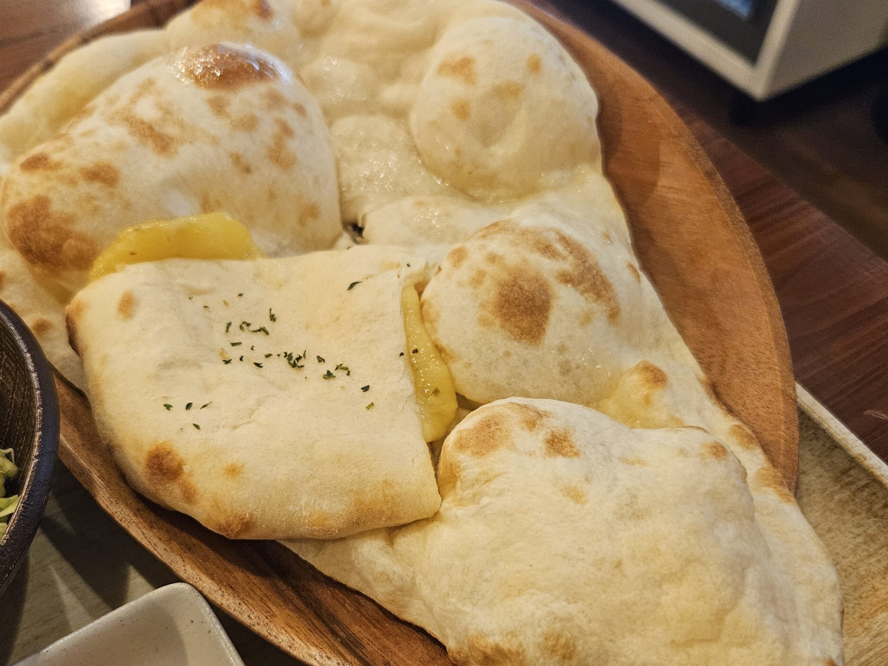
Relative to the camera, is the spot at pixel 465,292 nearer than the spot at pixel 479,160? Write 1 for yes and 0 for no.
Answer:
1
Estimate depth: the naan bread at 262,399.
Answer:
That's 13.5 inches.
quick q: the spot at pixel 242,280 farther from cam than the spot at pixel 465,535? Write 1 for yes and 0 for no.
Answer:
1
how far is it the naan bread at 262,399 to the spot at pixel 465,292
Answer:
~3.1 inches
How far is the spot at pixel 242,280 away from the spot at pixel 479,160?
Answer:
About 4.6 inches, straight-line.
